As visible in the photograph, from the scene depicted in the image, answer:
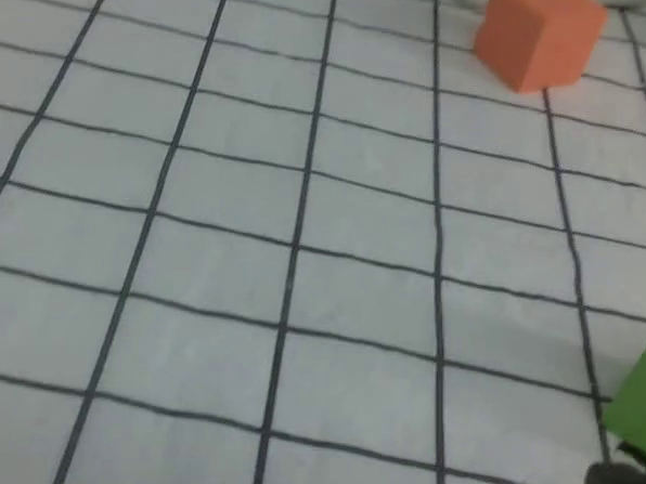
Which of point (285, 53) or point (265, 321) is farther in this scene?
point (285, 53)

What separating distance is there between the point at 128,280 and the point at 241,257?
38 millimetres

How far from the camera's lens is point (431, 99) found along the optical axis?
40.9 centimetres

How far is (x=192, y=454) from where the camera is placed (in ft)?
0.825

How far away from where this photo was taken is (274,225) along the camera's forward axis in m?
0.327

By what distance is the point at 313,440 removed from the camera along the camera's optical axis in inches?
10.37

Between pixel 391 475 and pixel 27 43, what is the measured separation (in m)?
0.226

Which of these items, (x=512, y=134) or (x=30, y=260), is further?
(x=512, y=134)

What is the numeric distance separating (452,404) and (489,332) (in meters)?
0.036

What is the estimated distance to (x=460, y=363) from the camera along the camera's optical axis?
0.977ft

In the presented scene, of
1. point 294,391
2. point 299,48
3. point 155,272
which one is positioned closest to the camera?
point 294,391

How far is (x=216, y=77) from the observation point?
0.389 m

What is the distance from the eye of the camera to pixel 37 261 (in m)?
0.291

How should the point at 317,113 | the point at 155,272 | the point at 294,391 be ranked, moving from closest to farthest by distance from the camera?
the point at 294,391 < the point at 155,272 < the point at 317,113

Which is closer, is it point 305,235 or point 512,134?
point 305,235

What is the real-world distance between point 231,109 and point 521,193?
114 millimetres

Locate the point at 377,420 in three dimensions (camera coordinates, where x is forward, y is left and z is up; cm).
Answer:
(27.4, -1.5, -5.0)

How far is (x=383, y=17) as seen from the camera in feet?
1.491

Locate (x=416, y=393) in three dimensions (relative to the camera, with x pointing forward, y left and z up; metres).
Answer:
(0.285, -0.027, -0.044)

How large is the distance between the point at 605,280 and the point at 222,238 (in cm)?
13.3

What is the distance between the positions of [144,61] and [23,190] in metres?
0.094

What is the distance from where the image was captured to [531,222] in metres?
0.359

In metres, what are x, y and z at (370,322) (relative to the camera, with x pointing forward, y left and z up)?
(0.303, -0.015, -0.025)
